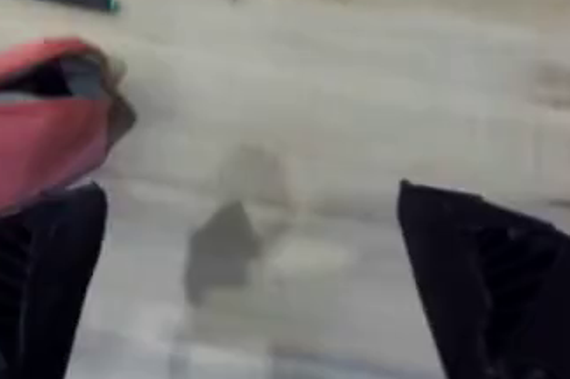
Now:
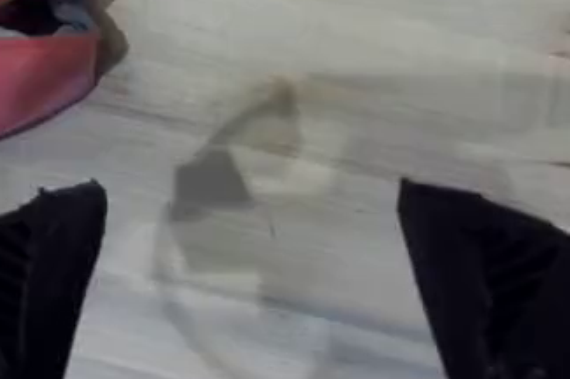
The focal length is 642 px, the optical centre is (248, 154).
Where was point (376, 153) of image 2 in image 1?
[375, 204]
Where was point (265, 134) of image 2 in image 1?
[271, 190]
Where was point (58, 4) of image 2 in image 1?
[72, 76]
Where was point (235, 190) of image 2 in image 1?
[245, 243]
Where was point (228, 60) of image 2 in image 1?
[230, 126]
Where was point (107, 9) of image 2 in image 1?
[117, 86]
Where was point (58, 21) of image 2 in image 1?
[72, 92]
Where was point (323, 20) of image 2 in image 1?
[315, 84]
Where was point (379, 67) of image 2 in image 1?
[371, 124]
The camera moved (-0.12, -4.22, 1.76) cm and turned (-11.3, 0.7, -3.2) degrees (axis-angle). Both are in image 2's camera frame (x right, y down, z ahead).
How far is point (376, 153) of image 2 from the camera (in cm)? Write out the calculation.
Match in image 1: (375, 204)
Lens distortion: small
Corrected for the turn = (375, 204) rotated by (11.3, -0.7, 3.2) degrees = (368, 84)
Parallax in y = 84 - 153 = -69 px
Pixels from centre = 84 - 154 = -70 px
Depth = (focal length * move down - pixels from centre * move ahead) / parallax = (642 * (-4.22) - (-70) * 1.76) / (-69) = (-2709.24 - (-123.2)) / (-69) = -2586.04 / (-69) = 37.5 cm
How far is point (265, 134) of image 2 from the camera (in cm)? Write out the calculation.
Match in image 1: (271, 190)
Lens distortion: small
Corrected for the turn = (271, 190) rotated by (11.3, -0.7, 3.2) degrees = (265, 64)
Parallax in y = 64 - 134 = -70 px
Pixels from centre = 64 - 154 = -90 px
Depth = (focal length * move down - pixels from centre * move ahead) / parallax = (642 * (-4.22) - (-90) * 1.76) / (-70) = (-2709.24 - (-158.4)) / (-70) = -2550.84 / (-70) = 36.4 cm
